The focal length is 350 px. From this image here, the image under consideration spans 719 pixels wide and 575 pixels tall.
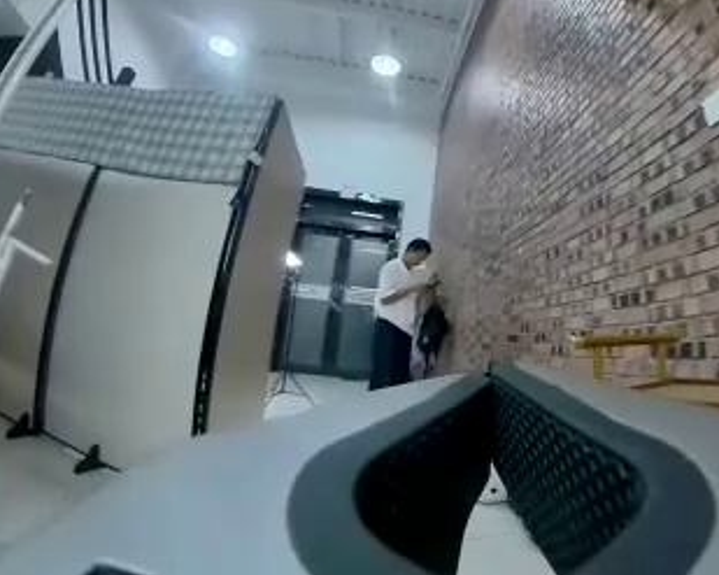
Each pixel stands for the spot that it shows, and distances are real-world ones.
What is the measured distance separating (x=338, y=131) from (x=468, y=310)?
4.650 m

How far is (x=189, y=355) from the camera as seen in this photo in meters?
1.488

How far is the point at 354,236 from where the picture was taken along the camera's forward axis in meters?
6.149

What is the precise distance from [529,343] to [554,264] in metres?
0.492

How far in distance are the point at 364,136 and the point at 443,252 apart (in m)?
3.081

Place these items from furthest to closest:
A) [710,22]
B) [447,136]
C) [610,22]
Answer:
[447,136]
[610,22]
[710,22]

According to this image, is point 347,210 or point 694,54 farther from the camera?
point 347,210

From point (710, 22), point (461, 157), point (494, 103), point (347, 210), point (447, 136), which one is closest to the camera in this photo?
point (710, 22)

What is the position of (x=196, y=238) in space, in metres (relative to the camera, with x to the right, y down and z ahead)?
(-0.702, -0.182, 1.551)

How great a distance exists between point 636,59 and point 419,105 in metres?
6.093

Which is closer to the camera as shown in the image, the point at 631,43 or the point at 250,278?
the point at 631,43

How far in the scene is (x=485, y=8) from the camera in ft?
11.613

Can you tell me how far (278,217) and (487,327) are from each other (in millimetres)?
1624

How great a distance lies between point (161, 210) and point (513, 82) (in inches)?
99.29

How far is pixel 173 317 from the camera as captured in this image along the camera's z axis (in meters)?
1.518

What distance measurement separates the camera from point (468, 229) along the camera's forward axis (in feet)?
10.917

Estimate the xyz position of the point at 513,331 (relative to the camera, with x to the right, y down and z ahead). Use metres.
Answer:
(0.901, 0.301, 2.028)

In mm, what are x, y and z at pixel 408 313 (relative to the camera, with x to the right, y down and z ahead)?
(345, 191, 2610)

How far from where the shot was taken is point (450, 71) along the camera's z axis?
5189 mm

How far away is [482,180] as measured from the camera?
2.939 meters

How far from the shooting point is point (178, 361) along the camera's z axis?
4.886 ft

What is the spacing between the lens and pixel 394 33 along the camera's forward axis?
5.068 metres

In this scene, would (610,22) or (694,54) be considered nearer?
(694,54)
